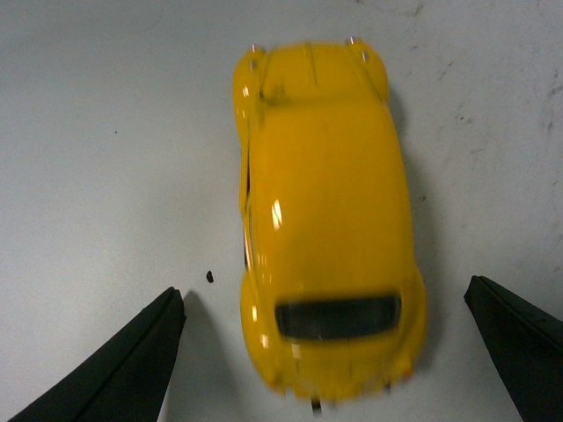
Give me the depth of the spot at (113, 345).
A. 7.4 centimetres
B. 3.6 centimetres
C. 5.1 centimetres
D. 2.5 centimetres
A
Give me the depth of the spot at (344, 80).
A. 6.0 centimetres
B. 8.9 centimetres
B
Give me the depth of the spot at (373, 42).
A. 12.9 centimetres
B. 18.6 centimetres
A
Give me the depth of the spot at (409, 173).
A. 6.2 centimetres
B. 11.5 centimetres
B
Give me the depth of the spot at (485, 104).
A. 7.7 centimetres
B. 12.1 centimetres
B
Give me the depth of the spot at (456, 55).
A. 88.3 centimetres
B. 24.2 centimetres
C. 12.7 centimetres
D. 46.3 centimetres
C
